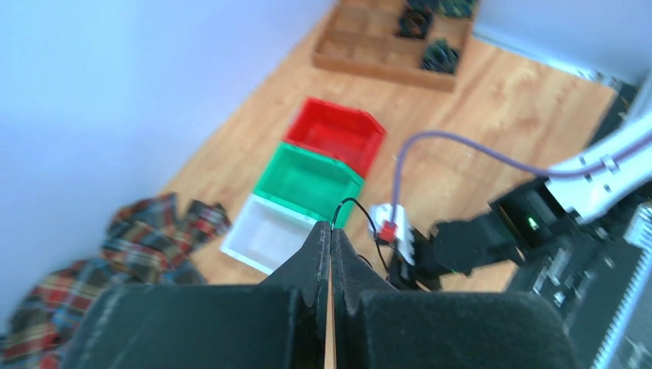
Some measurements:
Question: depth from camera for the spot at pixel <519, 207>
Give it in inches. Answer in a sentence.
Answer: The depth of the spot at pixel <519, 207> is 14.7 in.

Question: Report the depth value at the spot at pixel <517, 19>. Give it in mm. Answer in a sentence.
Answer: From the viewpoint of this photo, the spot at pixel <517, 19> is 781 mm away.

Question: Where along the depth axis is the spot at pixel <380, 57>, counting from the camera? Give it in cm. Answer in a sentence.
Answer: The spot at pixel <380, 57> sits 81.2 cm from the camera.

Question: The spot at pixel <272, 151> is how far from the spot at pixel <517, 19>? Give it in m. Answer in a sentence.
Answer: Taking depth into account, the spot at pixel <517, 19> and the spot at pixel <272, 151> are 0.659 m apart.

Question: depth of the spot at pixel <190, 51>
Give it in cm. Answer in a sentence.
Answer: The depth of the spot at pixel <190, 51> is 64.8 cm.

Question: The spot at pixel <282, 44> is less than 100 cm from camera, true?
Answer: yes

